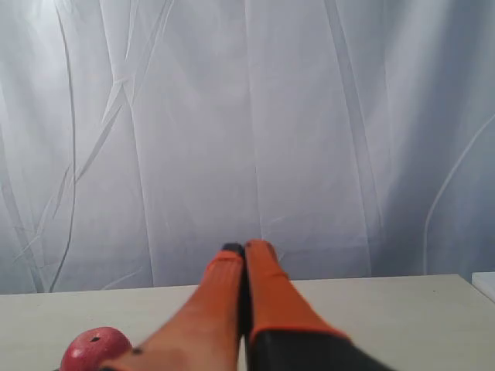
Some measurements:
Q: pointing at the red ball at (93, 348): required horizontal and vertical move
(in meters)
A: Left: 0.165 m / down: 0.262 m.
